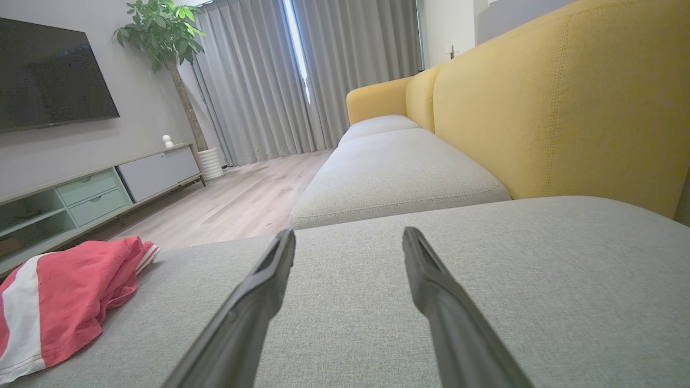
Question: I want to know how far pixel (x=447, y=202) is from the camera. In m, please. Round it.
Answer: 0.60 m

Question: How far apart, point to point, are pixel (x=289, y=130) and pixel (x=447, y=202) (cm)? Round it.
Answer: 346 cm

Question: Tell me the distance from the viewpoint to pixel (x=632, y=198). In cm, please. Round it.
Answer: 51 cm

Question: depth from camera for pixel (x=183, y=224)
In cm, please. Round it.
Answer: 190 cm

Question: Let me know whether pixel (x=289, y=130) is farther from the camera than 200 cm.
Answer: yes

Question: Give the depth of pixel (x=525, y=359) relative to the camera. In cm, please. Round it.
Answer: 19 cm

